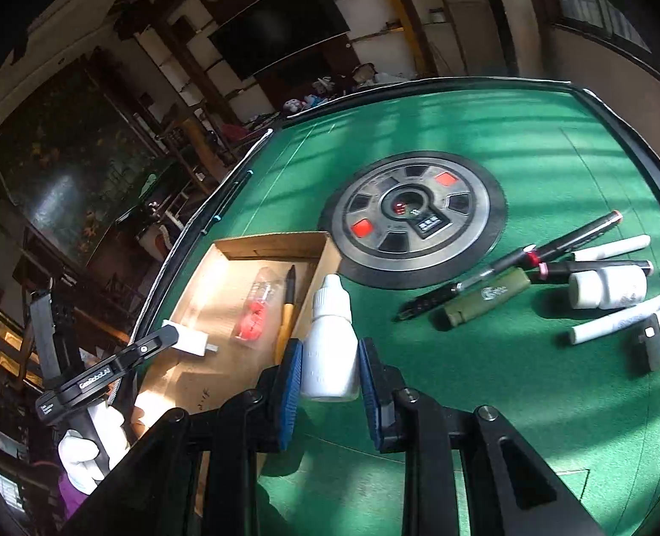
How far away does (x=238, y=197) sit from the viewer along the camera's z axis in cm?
51.6

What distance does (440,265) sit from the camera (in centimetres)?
23.0

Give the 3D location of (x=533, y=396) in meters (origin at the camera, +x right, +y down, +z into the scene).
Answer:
(0.149, 0.092, 0.130)

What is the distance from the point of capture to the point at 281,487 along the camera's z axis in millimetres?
164

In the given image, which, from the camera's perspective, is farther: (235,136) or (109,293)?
(235,136)

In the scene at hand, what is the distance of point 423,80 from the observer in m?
0.493

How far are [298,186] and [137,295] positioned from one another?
7.902ft

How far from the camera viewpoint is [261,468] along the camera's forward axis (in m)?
0.181

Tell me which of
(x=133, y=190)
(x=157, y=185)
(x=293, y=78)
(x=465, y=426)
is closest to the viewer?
(x=465, y=426)

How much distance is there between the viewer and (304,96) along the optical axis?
7.332 feet

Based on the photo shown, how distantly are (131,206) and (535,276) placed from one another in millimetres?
2239

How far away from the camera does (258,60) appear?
187.3cm

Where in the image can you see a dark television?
[276, 28]

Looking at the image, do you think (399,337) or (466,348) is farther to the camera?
(399,337)

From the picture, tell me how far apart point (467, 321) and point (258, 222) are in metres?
0.343

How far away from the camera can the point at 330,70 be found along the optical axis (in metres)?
1.935

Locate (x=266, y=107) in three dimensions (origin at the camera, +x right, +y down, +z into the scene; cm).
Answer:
(-70.0, -178.4, 245.6)

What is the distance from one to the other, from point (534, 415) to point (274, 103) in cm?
303.2
